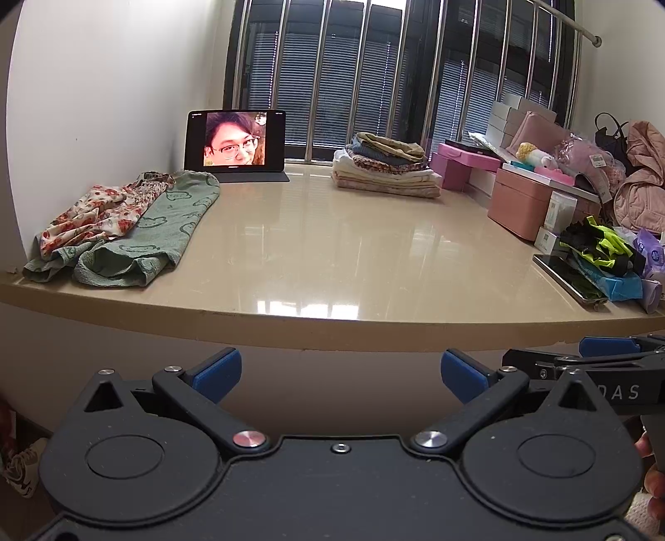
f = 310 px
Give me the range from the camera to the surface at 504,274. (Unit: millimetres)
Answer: 427 mm
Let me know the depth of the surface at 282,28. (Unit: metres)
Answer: 0.735 m
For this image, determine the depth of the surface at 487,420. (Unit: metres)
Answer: 0.065 m
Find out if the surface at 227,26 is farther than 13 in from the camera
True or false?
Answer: True
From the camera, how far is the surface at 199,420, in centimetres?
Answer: 6.3 cm
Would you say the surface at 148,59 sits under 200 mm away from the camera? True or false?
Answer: False
